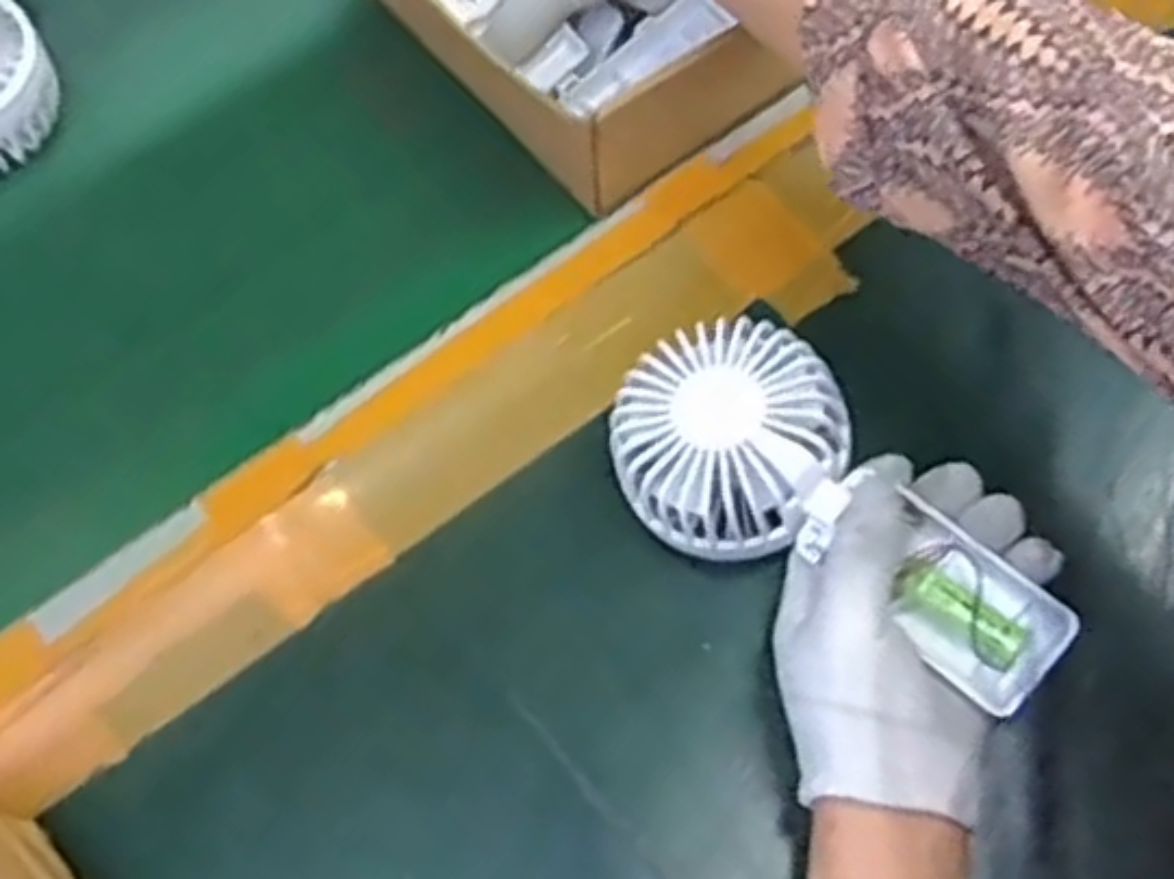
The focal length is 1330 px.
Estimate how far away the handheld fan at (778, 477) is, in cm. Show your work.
Endpoints: (640, 354), (1007, 719)
Physical span ≈ 18.8 cm
Span in pixels = sqrt((1007 - 640)^2 + (719 - 354)^2) = 518 px
Depth = focal length * physical span / span in pixels = 1330 * 18.8 / 518 = 48.3 cm
